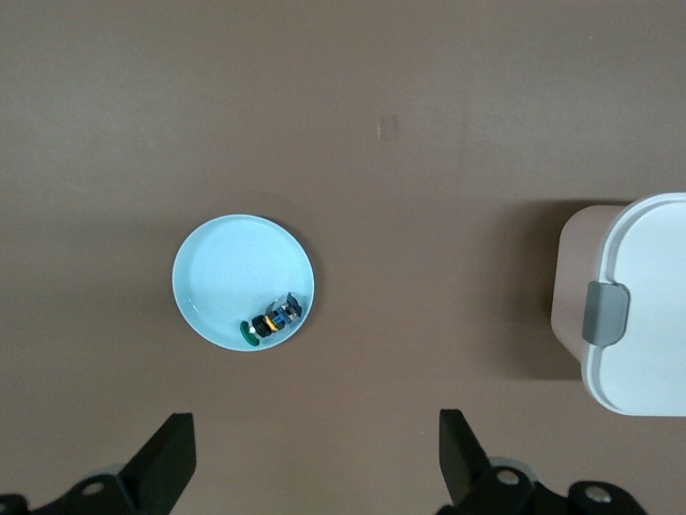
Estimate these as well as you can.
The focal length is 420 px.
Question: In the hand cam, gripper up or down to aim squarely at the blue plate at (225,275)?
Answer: up

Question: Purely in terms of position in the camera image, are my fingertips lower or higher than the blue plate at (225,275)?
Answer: lower

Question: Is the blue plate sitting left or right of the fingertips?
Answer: left

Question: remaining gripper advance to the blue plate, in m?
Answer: 0.392

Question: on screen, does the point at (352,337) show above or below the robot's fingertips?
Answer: above

